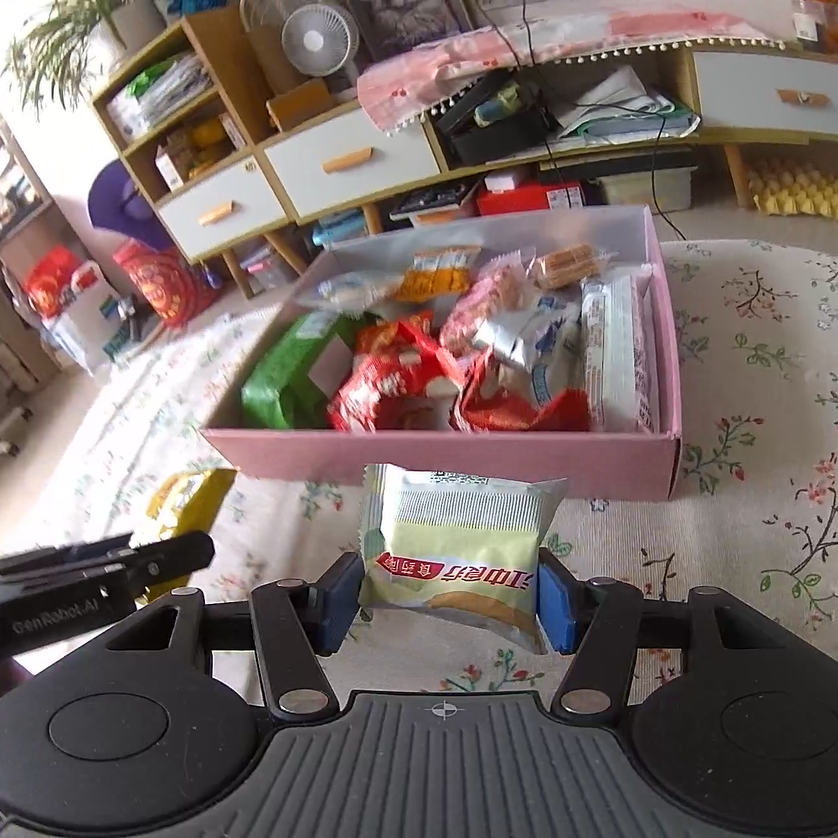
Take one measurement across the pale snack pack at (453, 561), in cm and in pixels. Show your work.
Real span ≈ 4.2 cm
Opposite edges: (446, 619), (466, 475)
Span in pixels = √((466 - 446)² + (619 - 475)²) = 145 px
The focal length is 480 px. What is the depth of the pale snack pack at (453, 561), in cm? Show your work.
Depth = focal length · real span / span in pixels = 480 · 4.2 / 145 = 13.9 cm
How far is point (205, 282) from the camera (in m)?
1.341
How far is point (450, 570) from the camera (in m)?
0.131
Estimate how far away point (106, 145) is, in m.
1.044
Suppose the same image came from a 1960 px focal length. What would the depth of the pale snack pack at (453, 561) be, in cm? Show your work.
Depth = focal length · real span / span in pixels = 1960 · 4.2 / 145 = 56.8 cm
